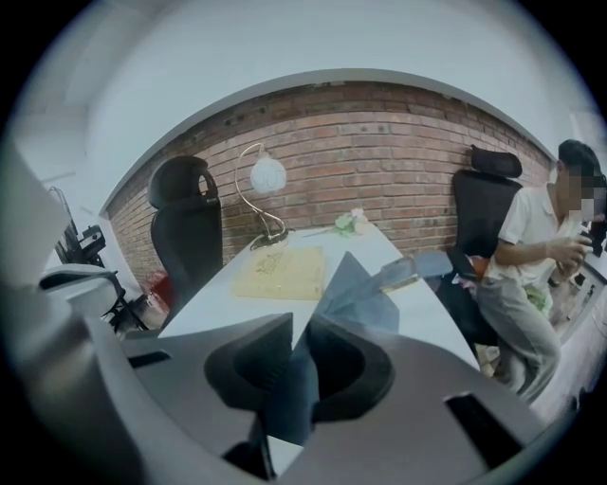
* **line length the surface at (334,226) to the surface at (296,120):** 53.9 centimetres
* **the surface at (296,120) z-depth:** 54.1 centimetres
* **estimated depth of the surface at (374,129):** 51.7 centimetres
